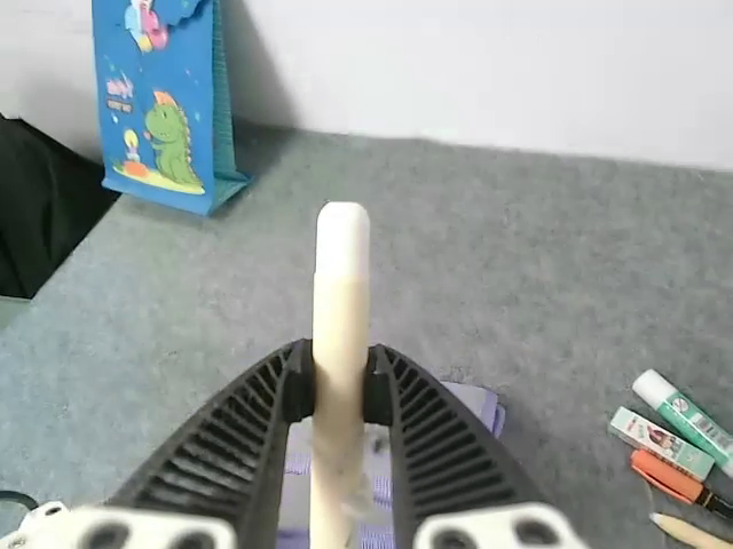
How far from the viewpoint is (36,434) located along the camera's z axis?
0.50 metres

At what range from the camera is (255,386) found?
0.361ft

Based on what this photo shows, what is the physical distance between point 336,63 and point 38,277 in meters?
0.71

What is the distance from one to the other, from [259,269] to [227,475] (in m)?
0.47

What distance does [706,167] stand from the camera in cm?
46.0

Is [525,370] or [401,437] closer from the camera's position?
[401,437]

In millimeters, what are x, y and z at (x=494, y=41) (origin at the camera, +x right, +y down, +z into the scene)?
(103, -208, 462)

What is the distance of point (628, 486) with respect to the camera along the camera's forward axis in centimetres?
33.3

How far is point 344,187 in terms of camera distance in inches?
23.01

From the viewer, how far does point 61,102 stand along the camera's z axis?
1050 millimetres

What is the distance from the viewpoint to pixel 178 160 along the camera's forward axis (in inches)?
26.30

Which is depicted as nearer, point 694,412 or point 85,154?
point 694,412

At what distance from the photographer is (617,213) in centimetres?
45.8

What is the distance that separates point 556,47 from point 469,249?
18.7cm

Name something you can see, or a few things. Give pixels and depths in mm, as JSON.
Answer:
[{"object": "pencil", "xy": [693, 530], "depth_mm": 305}, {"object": "green box", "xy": [655, 440], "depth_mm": 329}, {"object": "glue stick", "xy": [683, 418], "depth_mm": 331}, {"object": "cream stick", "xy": [340, 286], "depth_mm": 122}, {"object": "orange marker", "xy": [676, 480], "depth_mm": 317}]

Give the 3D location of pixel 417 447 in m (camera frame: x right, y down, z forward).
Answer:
(0.007, 0.031, 0.094)

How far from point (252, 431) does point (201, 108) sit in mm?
603

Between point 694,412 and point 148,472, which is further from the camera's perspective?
point 694,412
